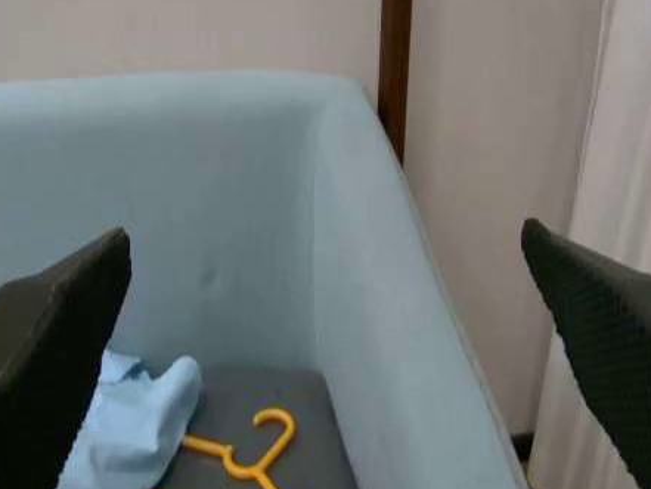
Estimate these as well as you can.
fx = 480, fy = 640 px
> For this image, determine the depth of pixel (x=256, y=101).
30.5 in
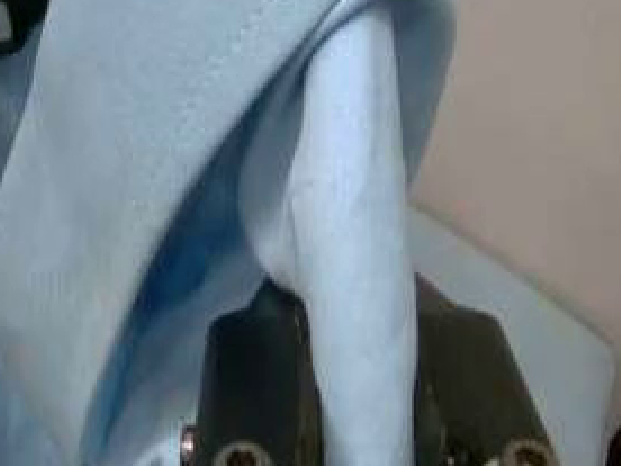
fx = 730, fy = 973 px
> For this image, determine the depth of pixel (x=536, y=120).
28.8 in
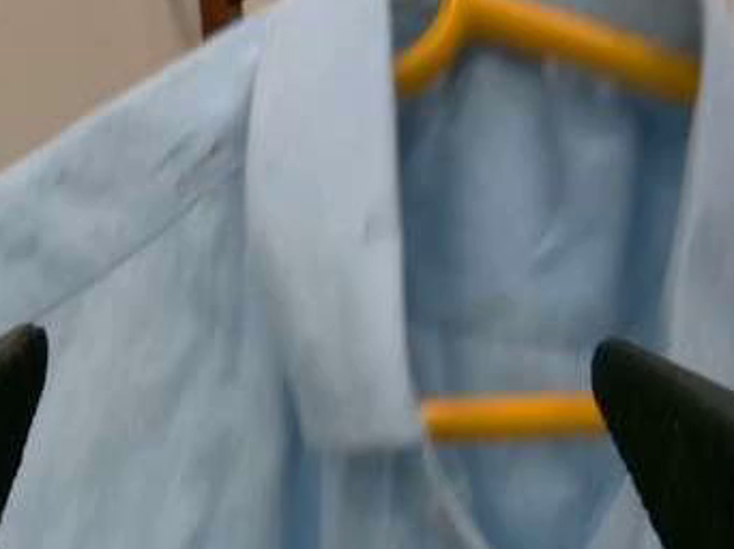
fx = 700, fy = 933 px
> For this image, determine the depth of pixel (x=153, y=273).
8.7 in
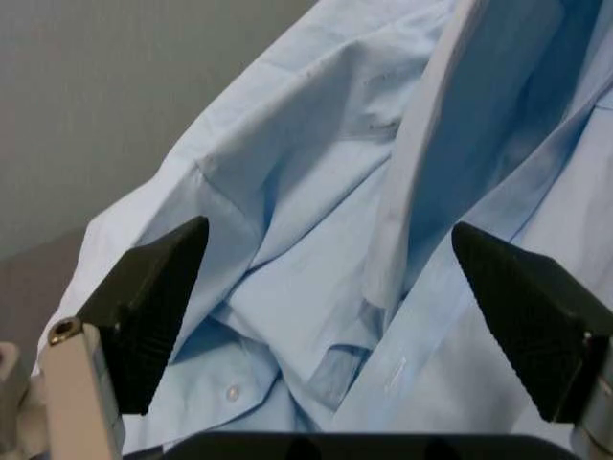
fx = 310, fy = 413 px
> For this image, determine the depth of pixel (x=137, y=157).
21.9 in
